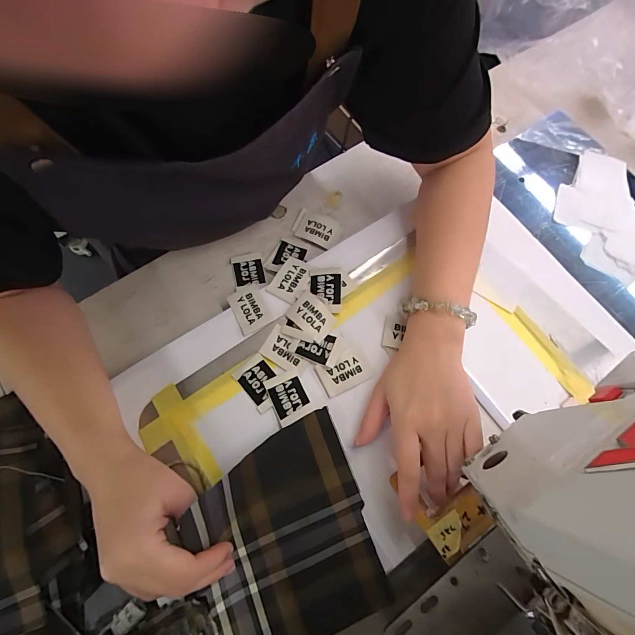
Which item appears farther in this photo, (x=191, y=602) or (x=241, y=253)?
(x=241, y=253)

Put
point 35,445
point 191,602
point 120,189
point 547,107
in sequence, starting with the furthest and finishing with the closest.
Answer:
point 547,107
point 35,445
point 191,602
point 120,189

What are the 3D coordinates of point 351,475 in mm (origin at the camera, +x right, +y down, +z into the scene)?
(31, 142, 300)

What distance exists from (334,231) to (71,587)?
0.406m

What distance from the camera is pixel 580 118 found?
0.431 metres

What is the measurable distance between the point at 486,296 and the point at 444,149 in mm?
159

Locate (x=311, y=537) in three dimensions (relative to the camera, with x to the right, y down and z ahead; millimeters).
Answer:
(-5, 188, 287)

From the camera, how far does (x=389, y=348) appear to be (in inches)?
13.19

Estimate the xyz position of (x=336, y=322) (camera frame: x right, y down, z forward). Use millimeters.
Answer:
(20, 5, 342)

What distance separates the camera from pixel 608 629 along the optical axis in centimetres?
12.2

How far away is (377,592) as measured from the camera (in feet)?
0.906

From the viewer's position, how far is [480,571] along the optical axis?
0.257 meters

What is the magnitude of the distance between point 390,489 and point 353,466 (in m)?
0.039

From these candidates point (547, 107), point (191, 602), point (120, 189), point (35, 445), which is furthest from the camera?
point (547, 107)

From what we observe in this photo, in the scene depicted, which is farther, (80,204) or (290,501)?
(290,501)

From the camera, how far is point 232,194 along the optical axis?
0.959 feet

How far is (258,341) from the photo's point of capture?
1.097 feet

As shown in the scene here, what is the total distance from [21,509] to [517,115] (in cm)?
72.8

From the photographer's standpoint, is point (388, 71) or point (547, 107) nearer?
point (388, 71)

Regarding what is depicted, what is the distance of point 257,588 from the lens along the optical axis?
275 mm

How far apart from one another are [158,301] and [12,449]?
0.581 feet

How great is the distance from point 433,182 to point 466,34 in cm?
12.3

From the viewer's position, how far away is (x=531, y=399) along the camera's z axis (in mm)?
335
